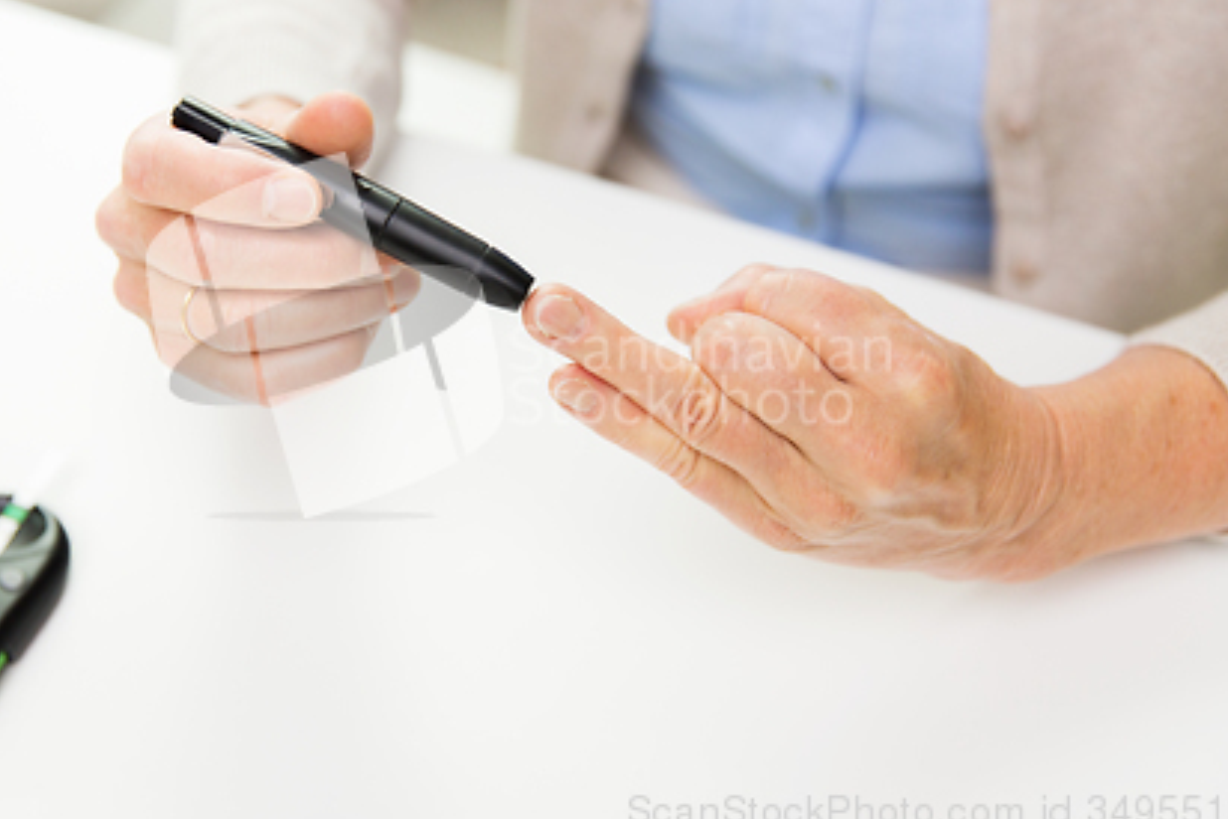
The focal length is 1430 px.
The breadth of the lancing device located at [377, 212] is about 15 mm.
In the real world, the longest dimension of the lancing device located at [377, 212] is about 106 mm.
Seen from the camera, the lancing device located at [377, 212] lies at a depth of 380 mm.
